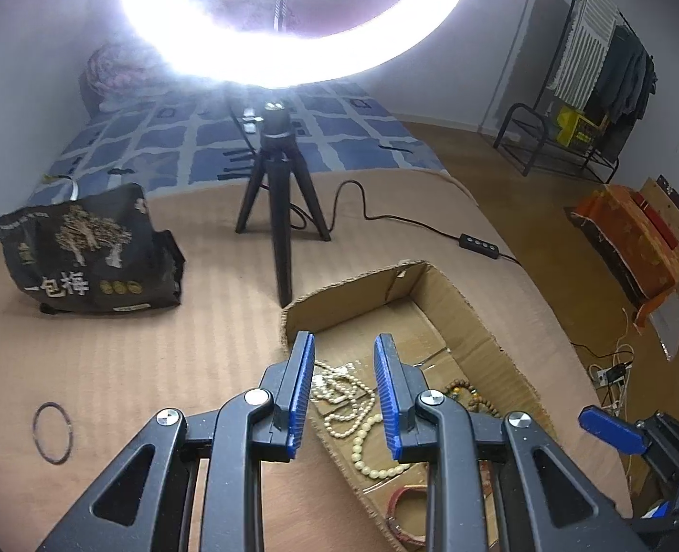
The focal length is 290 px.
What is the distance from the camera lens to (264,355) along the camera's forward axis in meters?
0.27

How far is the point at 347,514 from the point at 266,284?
0.25 meters

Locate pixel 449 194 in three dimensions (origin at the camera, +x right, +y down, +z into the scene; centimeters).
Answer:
(20.4, -15.1, 50.8)

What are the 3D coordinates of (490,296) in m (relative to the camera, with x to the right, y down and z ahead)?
(0.206, 0.029, 0.364)

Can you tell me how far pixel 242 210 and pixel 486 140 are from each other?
193.2cm

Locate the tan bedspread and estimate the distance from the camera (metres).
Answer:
(151, 348), 0.253 metres

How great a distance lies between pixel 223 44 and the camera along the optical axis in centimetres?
15.1

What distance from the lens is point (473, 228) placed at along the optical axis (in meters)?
0.46

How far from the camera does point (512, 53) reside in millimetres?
1253

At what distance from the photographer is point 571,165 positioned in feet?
6.17

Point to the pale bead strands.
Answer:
(346,396)

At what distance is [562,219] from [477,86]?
1000 mm

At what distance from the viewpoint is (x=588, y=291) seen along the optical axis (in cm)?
92.0

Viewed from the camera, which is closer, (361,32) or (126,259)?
(361,32)

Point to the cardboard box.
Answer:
(480, 319)

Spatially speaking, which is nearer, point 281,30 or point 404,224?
point 281,30

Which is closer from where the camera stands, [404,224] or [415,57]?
[404,224]

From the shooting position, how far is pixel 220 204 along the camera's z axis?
1.305 ft

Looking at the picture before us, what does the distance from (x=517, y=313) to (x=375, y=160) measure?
39.4cm

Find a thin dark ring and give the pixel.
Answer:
[53, 432]

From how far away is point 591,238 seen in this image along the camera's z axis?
114.6 centimetres
